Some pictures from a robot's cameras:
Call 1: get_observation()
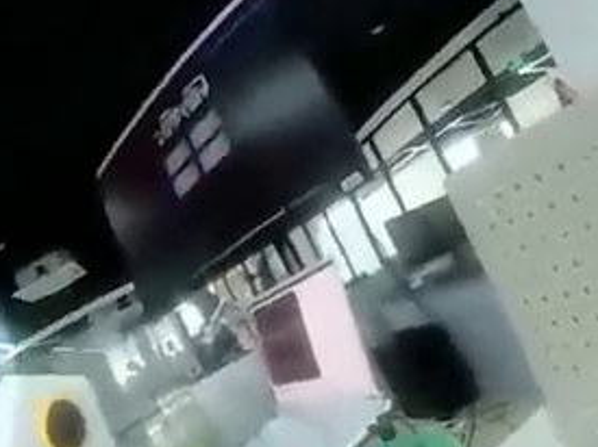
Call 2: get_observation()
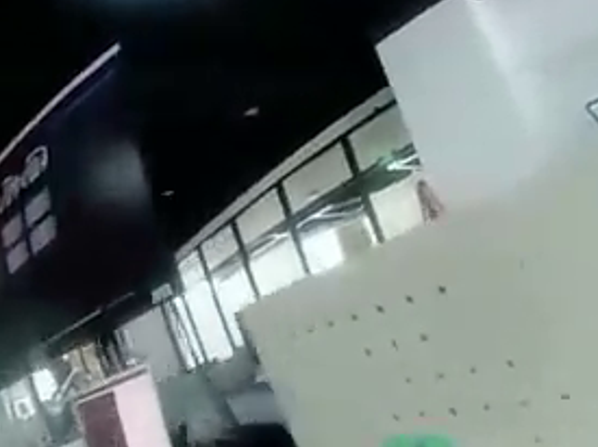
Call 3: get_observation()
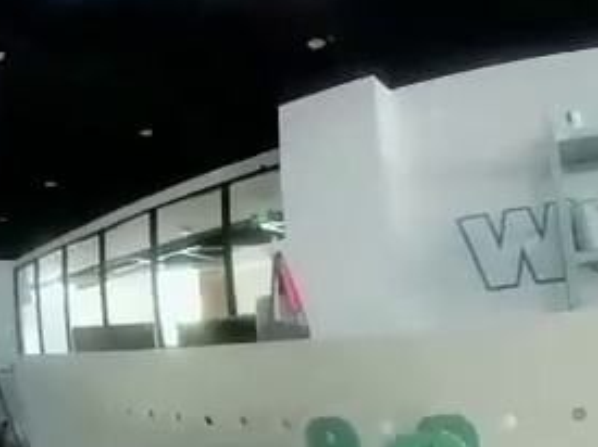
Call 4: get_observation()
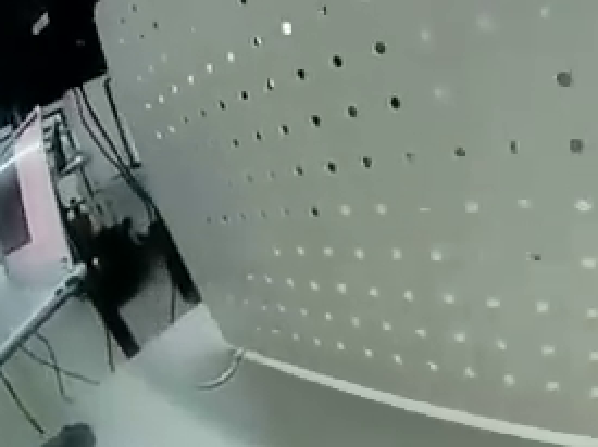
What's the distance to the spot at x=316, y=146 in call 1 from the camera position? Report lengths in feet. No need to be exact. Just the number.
2
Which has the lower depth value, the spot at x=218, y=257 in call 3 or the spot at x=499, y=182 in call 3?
spot at x=499, y=182 in call 3
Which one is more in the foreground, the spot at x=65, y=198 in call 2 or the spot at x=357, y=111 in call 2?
spot at x=65, y=198 in call 2
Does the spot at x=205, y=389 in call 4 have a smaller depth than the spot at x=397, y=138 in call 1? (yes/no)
Yes.
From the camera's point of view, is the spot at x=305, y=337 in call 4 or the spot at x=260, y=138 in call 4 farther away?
spot at x=305, y=337 in call 4
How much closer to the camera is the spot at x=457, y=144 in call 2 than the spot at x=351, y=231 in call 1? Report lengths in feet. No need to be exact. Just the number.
12
